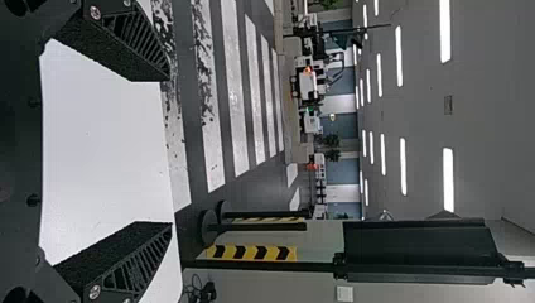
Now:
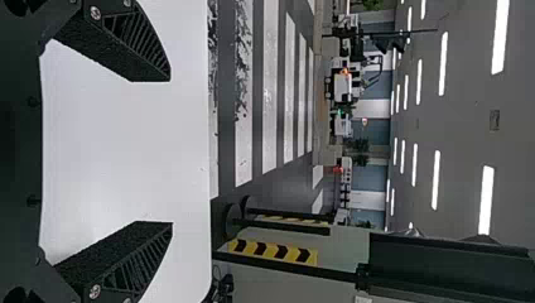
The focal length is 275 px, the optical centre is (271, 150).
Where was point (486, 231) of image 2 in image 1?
[451, 208]
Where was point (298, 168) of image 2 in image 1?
[272, 168]
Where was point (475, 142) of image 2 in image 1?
[433, 127]
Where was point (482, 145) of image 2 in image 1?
[440, 130]
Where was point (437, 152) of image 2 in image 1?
[402, 140]
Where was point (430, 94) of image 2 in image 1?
[391, 85]
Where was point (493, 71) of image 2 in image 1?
[443, 60]
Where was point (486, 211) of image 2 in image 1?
[449, 190]
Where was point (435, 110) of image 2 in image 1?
[397, 101]
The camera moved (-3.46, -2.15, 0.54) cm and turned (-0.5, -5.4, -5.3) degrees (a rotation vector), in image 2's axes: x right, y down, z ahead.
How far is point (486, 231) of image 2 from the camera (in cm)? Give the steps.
Same point in image 1: (451, 208)
Lens distortion: small
Without the rotation = (451, 208) rotated by (0.5, 5.4, 5.3) degrees = (483, 228)
Parallax in x = 483 − 486 = -3 px, too small to triangulate
Estimated depth ≈ 340.4 cm
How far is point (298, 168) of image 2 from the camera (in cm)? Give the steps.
Same point in image 1: (272, 168)
Lens distortion: small
Without the rotation = (272, 168) rotated by (0.5, 5.4, 5.3) degrees = (296, 167)
Parallax in x = 296 − 298 = -2 px, too small to triangulate
Estimated depth ≈ 517.9 cm
